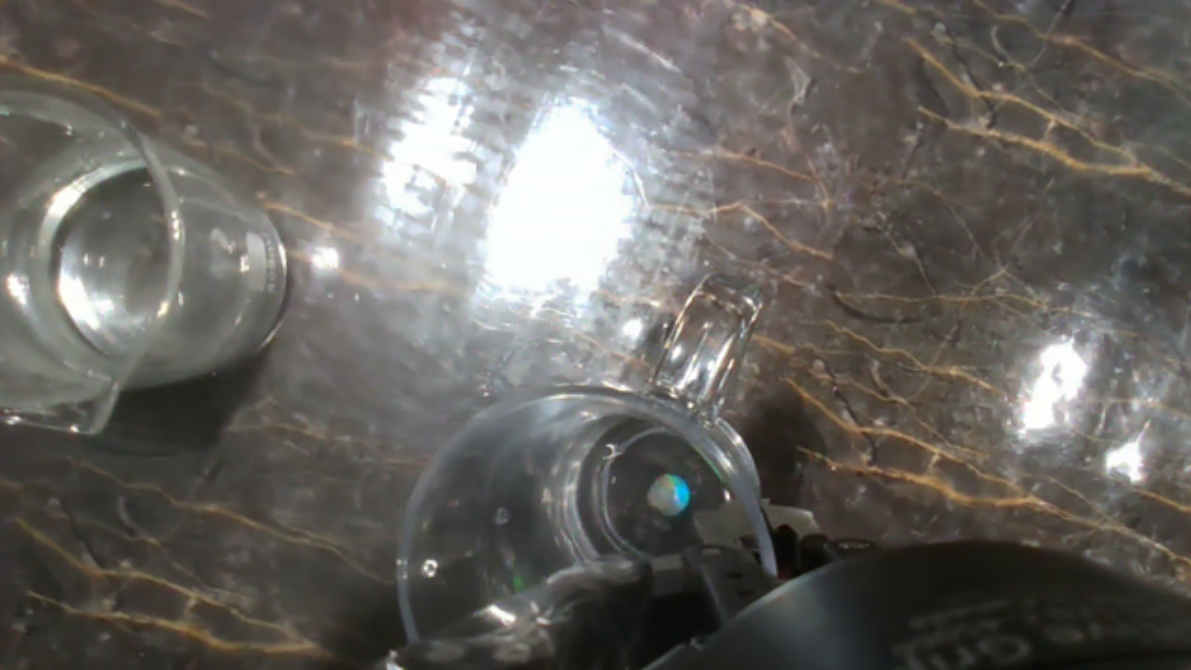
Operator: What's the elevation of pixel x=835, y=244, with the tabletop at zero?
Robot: 0 mm.
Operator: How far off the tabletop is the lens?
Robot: 332 mm.
